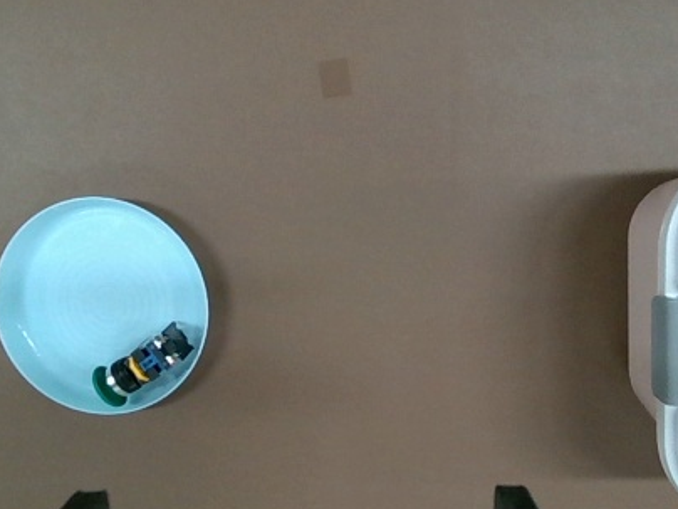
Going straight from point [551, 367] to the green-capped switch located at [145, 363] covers 0.333 m.
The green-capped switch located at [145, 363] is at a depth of 0.525 m.
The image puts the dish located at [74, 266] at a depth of 0.559 m.
